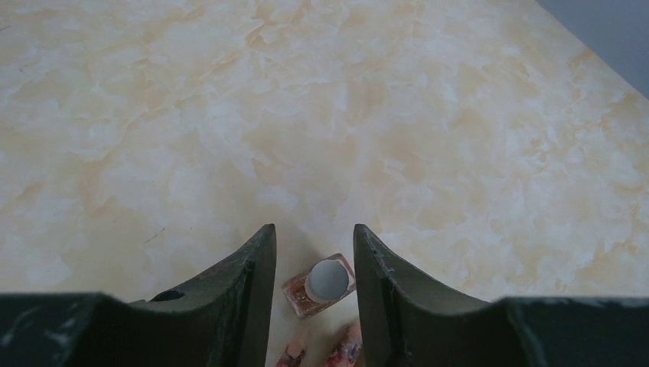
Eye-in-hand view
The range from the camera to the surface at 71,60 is 22 cm.
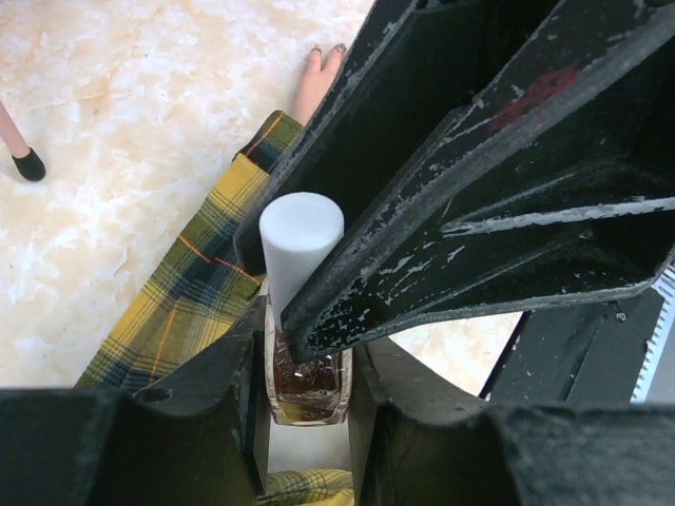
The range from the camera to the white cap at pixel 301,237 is 8 cm.
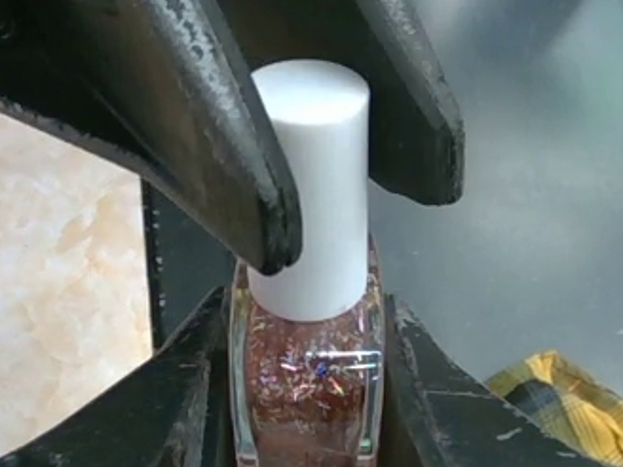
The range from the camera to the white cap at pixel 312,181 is 9 cm.
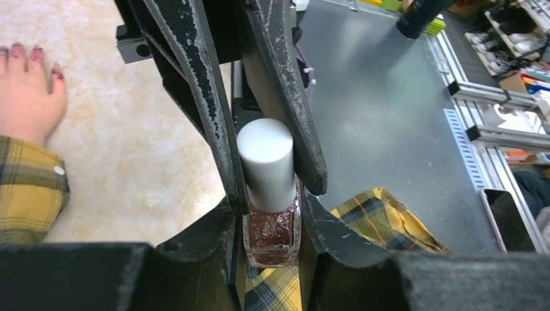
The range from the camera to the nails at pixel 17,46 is 40 cm.
